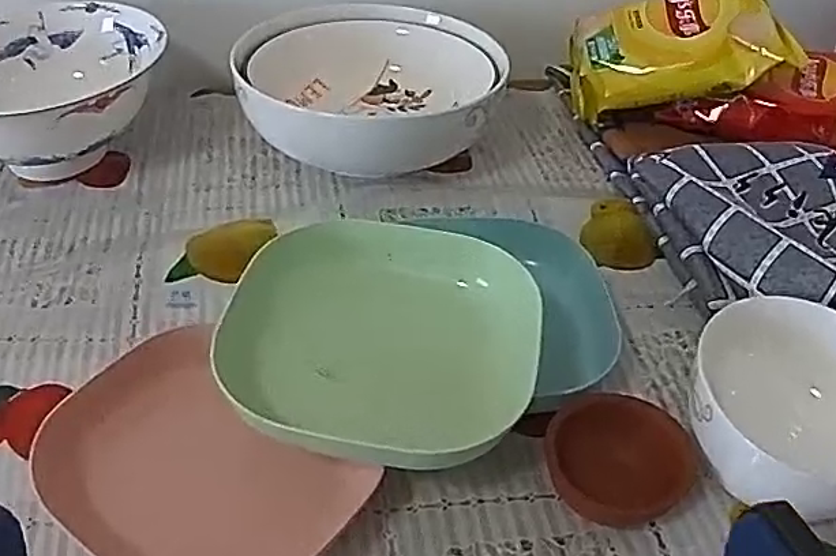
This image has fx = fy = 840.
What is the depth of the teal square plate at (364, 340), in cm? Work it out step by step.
Actual span ~ 14.4 cm
Opposite edges: (225, 313), (536, 371)
Apparent span = sqrt((536 - 225)**2 + (371 - 313)**2) = 316 px
Distance = focal length * actual span / apparent span = 840 * 14.4 / 316 = 38.3 cm
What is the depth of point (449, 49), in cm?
63.1
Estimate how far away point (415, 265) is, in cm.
43.1
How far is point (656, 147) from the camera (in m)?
0.611
